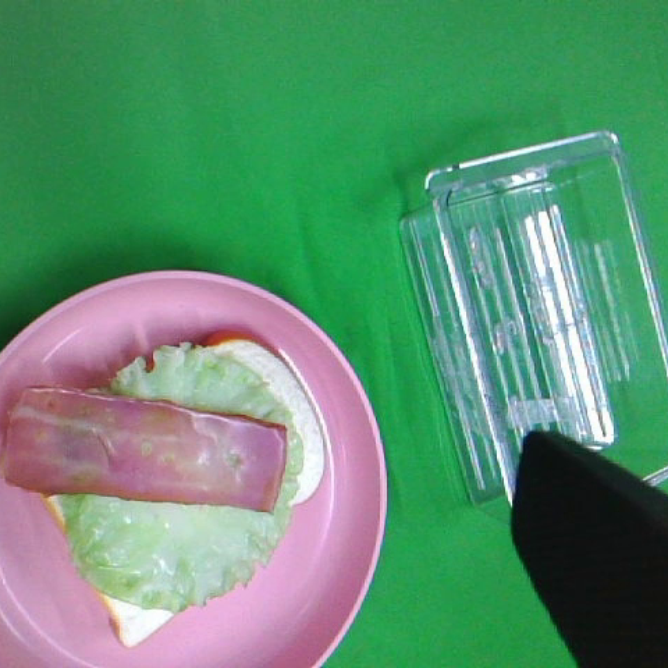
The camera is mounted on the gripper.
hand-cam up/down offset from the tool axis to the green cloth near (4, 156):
up by 2.3 centimetres
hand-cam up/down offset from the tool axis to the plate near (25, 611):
down by 16.3 centimetres
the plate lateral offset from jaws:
left by 9.2 centimetres
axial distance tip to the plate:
13.7 centimetres
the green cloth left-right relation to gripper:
left
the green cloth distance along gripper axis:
22.1 centimetres
